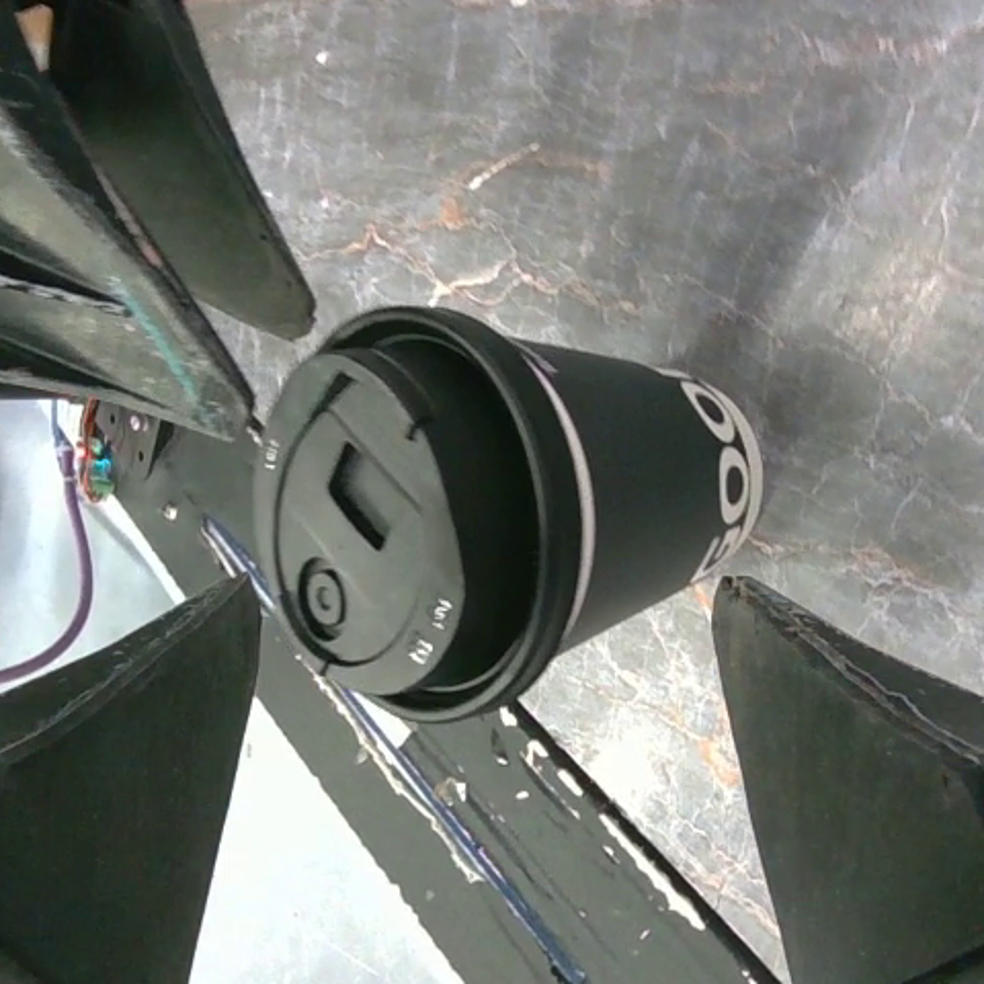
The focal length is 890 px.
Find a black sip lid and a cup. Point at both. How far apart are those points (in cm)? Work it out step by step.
Black sip lid: pixel (398, 527), depth ≈ 16.7 cm
Cup: pixel (513, 482), depth ≈ 16.4 cm
Difference across the image ≈ 2.3 cm
Depth difference = 16.7 − 16.4 = 0.3 cm
Distance = √(difference across the image² + depth difference²) = √(2.3² + 0.3²) = 2.3 cm
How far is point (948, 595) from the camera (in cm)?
21.8
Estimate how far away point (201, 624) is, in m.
0.12
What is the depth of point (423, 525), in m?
0.16
